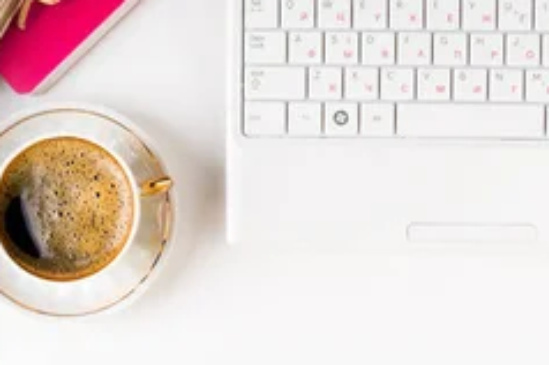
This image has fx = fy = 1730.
Q1. Quick question, how long is the laptop key at (471, 121)?
A1. about 0.069 m

